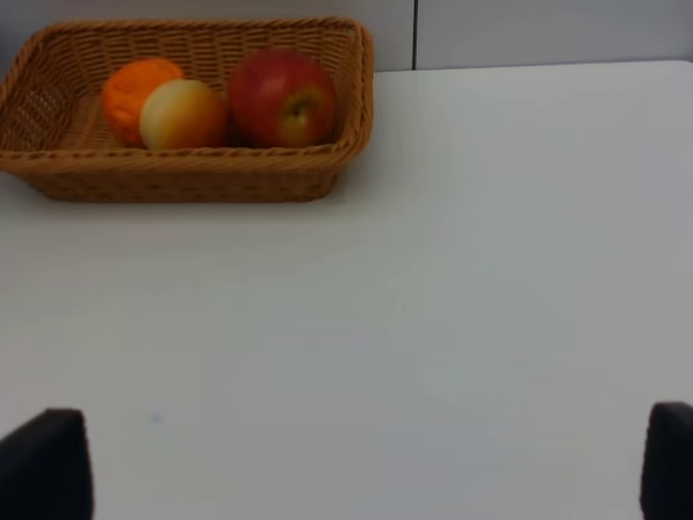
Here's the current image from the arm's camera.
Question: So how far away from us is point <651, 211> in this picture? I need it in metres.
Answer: approx. 0.541 m

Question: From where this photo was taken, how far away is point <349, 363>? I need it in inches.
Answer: approx. 17.9 in

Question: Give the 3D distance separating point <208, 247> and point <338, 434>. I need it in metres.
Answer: approx. 0.189 m

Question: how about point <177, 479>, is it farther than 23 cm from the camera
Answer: yes

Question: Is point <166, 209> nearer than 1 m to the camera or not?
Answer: yes

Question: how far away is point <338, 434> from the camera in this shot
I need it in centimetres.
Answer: approx. 41.8 cm

